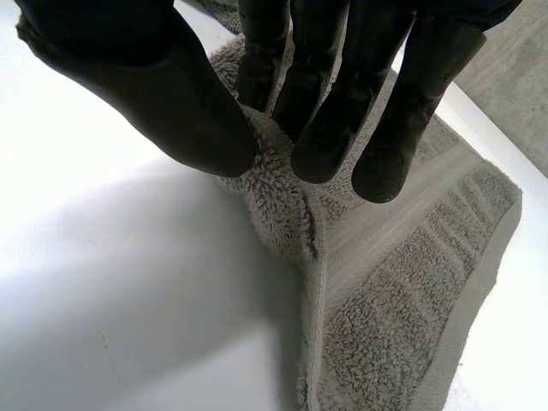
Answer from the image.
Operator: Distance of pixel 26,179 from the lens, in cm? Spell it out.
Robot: nineteen centimetres
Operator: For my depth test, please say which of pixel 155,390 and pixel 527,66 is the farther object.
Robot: pixel 527,66
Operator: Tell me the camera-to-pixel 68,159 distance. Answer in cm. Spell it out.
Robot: twenty centimetres
